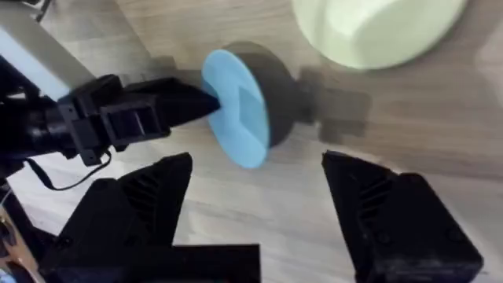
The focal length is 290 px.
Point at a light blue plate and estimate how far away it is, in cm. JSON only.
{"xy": [240, 121], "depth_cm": 27.5}
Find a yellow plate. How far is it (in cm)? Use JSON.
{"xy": [371, 34], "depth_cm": 21.2}
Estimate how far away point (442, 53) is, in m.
0.202
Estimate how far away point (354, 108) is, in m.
0.248
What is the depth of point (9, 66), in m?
0.241
